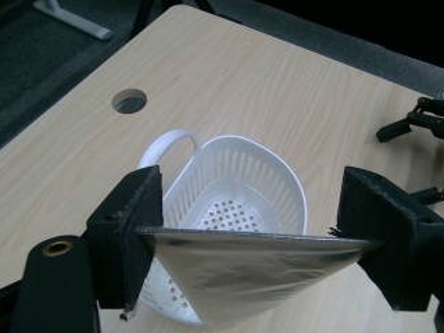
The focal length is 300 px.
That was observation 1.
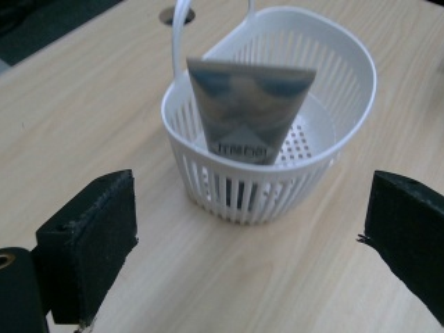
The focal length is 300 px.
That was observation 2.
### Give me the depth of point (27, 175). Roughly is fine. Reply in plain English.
That's 28cm.

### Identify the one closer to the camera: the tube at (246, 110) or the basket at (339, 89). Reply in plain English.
The tube is in front.

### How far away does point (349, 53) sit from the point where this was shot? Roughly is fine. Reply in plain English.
I'd say 23cm.

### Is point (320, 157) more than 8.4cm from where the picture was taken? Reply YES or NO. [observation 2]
YES

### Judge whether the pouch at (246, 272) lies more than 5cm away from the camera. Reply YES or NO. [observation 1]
YES

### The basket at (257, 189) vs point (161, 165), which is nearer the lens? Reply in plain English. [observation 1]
The basket at (257, 189) is nearer.

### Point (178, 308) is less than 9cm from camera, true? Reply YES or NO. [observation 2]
NO

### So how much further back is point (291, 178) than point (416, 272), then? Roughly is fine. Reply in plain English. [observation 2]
Around 10cm, I think.

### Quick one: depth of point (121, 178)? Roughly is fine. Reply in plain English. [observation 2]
Approximately 9cm.

